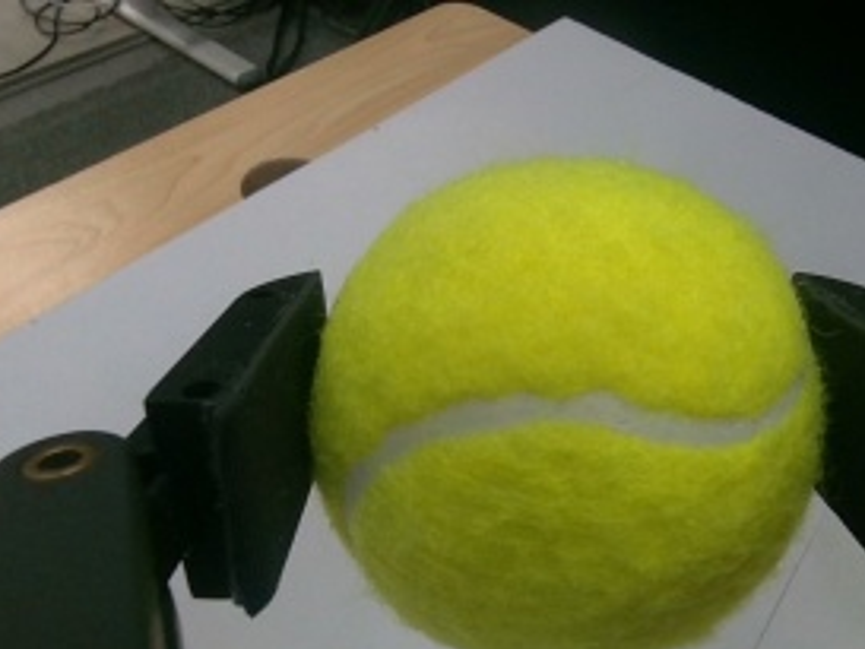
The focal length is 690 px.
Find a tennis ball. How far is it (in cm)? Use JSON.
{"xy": [568, 419], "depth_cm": 7.3}
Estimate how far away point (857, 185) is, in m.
0.412
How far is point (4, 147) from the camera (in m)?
1.362
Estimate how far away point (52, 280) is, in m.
0.325
